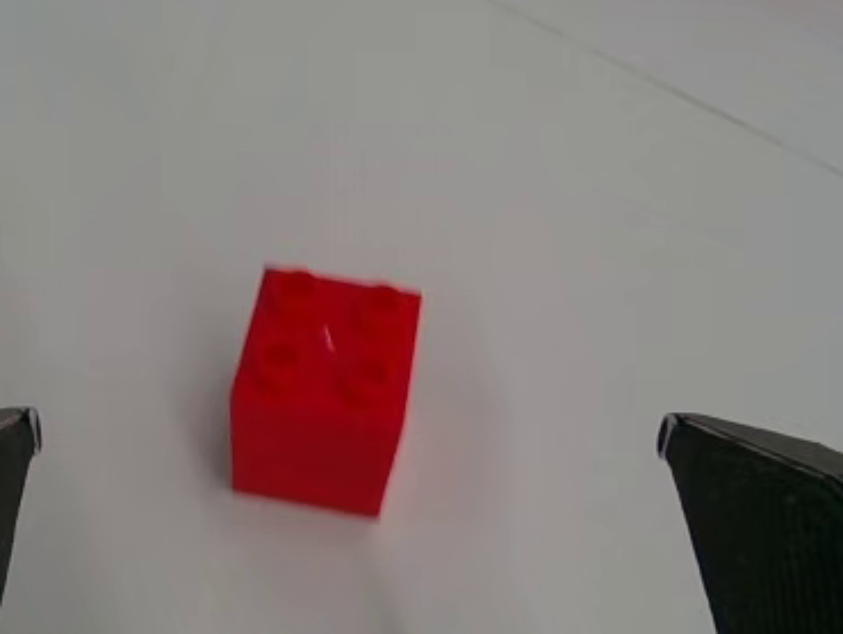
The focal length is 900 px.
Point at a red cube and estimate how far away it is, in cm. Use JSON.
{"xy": [320, 391], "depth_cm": 15.9}
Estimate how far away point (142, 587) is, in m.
0.170
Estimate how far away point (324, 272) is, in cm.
21.6
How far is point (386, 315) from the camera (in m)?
0.166
